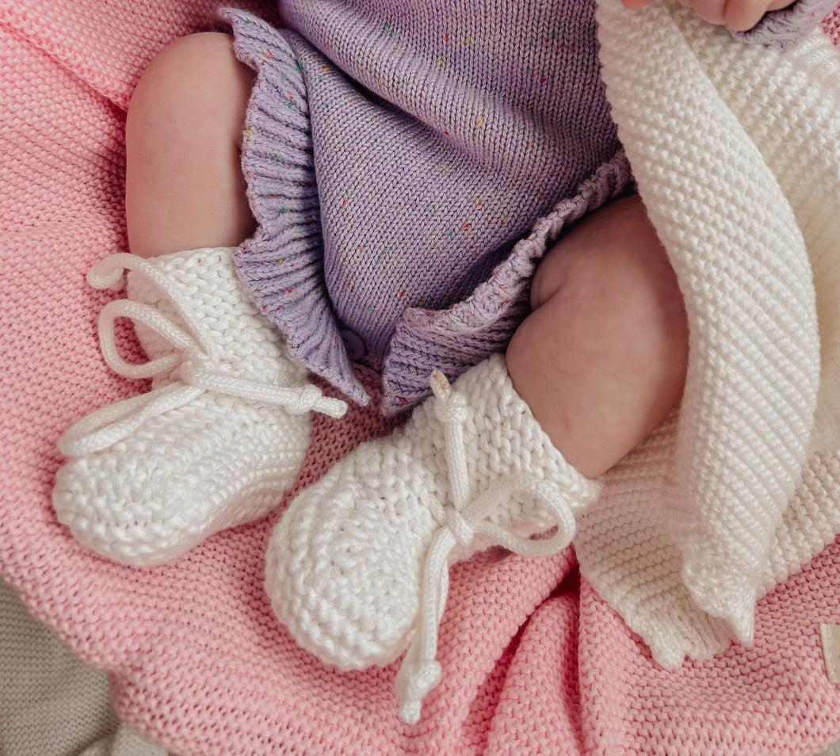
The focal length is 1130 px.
Input: Determine the distance from the ruffle trim on romper at pixel (288, 207) to the white cord tie at pixel (462, 534). Tell me briefly.
Output: About 0.113 m.
Input: What's the z-distance of the white cord tie at pixel (462, 534) from the camera? Tell me briefly.
Output: Looks like 0.329 m.
Input: Depth of the ruffle trim on romper at pixel (288, 207) from the viewer? Tell me briefly.
Output: Roughly 0.348 m.
Input: What depth does the camera see the point at (460, 204) at? Answer in a sentence.
Output: I'd estimate 0.339 m.
Input: Depth to the point at (86, 504), please. Tell me briefly.
Output: 0.306 m.
Input: Can you measure the point at (506, 86) to the point at (460, 204)? Tell me briefly.
Output: Around 0.037 m.
Input: The point at (506, 86) — depth? Tell me briefly.
Output: About 0.332 m.
